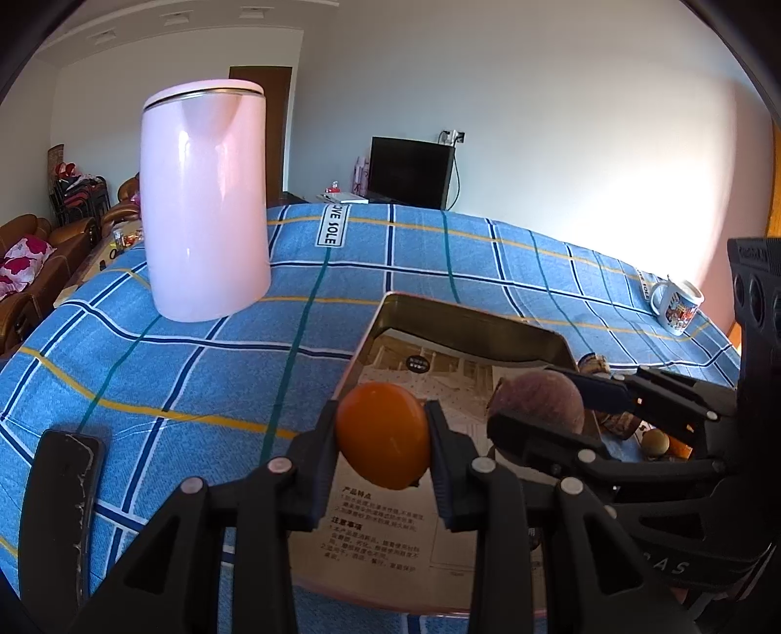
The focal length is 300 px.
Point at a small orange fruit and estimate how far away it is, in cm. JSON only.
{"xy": [383, 439], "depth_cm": 9.2}
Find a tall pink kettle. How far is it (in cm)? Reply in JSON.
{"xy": [201, 130], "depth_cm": 15.6}
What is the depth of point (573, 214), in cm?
109.4
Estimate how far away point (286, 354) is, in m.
0.219
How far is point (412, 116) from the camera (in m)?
1.674
